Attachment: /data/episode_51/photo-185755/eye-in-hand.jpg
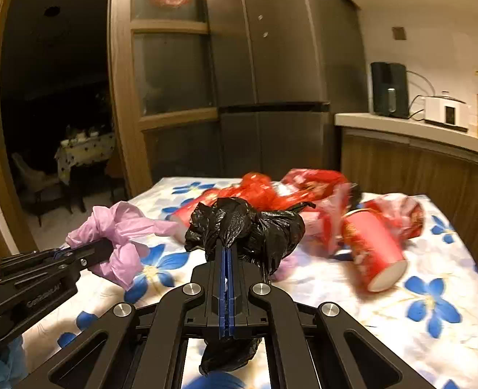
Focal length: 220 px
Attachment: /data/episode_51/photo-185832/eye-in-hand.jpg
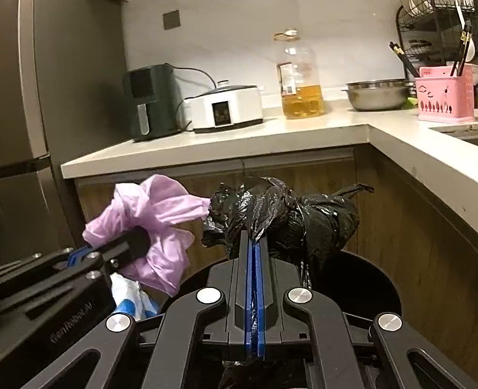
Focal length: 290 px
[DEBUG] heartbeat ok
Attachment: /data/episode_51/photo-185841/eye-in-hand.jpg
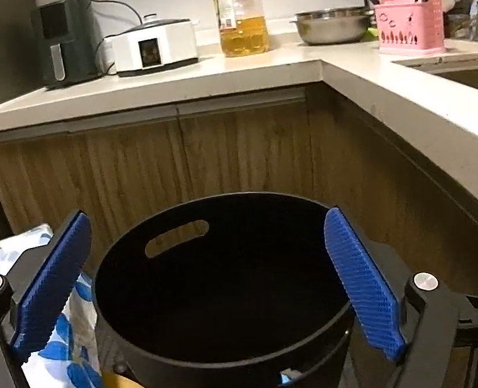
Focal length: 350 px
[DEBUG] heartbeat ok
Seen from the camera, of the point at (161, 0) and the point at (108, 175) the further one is the point at (161, 0).
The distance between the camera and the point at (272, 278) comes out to 41 centimetres.
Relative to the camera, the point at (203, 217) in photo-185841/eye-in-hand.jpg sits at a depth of 39 centimetres.
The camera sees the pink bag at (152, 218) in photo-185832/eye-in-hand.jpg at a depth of 18 centimetres.
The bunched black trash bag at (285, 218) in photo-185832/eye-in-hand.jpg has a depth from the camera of 13 centimetres.
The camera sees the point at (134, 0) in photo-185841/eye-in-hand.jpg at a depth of 111 centimetres.
